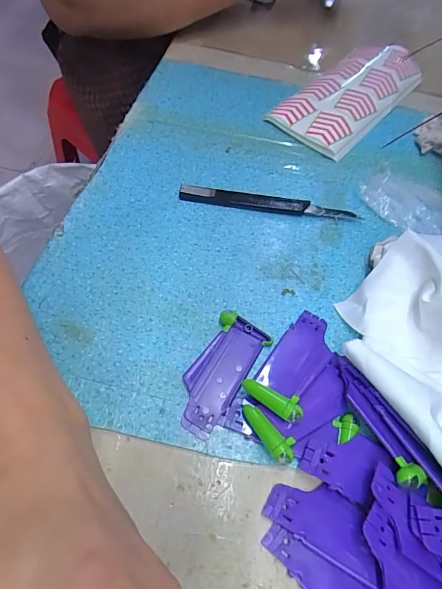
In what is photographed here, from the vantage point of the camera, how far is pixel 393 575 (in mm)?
209

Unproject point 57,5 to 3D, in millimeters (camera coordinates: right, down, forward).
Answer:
(-185, -327, 432)

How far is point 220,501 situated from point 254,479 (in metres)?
0.026

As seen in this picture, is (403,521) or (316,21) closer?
(403,521)

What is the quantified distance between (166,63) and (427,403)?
1.531 ft

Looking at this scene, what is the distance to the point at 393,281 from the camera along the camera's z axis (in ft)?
0.997

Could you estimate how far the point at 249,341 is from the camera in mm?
291

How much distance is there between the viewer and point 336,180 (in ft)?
1.272

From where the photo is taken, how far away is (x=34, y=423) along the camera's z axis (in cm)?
16.1

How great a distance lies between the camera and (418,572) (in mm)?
212

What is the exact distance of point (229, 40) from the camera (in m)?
0.494

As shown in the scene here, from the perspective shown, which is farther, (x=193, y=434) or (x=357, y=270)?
(x=357, y=270)

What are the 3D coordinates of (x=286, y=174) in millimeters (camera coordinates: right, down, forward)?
(66, -122, 388)

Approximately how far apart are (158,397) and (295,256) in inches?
6.61

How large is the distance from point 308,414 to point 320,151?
0.278 m

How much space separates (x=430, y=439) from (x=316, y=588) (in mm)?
107

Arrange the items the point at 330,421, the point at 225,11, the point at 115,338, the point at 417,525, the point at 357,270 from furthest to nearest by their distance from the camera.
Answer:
the point at 225,11
the point at 357,270
the point at 115,338
the point at 330,421
the point at 417,525

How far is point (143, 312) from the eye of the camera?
0.301 meters

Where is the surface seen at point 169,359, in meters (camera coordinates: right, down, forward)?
(-0.038, 0.049, 0.284)

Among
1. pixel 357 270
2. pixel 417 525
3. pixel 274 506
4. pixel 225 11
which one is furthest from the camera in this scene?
pixel 225 11

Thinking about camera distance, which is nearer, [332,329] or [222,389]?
[222,389]

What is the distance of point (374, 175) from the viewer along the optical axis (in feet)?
1.256

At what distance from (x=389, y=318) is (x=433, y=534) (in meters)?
0.143
